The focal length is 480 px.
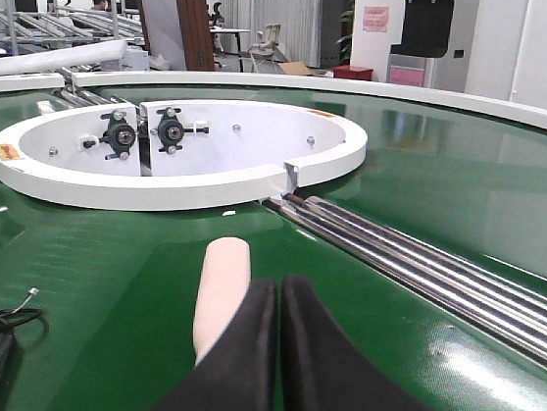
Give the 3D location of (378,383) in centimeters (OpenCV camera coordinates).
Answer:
(1.7, 2.8, 7.8)

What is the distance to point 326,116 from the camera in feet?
3.352

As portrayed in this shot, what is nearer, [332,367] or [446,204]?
[332,367]

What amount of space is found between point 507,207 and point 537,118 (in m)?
0.589

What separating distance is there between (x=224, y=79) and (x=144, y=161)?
65.4 cm

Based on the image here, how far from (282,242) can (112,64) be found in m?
1.623

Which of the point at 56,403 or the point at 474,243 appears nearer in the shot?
the point at 56,403

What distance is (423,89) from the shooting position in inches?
57.34

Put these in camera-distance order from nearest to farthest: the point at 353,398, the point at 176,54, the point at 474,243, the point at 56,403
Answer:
the point at 353,398
the point at 56,403
the point at 474,243
the point at 176,54

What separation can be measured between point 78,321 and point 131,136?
2.268ft

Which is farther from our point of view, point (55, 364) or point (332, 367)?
point (55, 364)

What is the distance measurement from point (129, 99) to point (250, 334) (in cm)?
137.6

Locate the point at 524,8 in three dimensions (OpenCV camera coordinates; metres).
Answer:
(1.602, -1.258, 3.060)

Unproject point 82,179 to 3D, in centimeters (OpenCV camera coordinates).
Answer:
(-24.3, -3.4, 62.0)

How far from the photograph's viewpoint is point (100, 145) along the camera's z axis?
3.319 feet

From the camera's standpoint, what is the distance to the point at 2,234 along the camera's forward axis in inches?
21.71

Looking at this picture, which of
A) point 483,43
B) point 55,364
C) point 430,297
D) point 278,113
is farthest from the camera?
point 483,43

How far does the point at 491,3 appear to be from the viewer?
126.45 inches

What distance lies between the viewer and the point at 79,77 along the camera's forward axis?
146.1 centimetres

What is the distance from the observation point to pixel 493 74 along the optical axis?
130.60 inches

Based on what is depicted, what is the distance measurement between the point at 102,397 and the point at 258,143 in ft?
2.777

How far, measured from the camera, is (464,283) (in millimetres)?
488

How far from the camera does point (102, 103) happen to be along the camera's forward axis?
1.298m
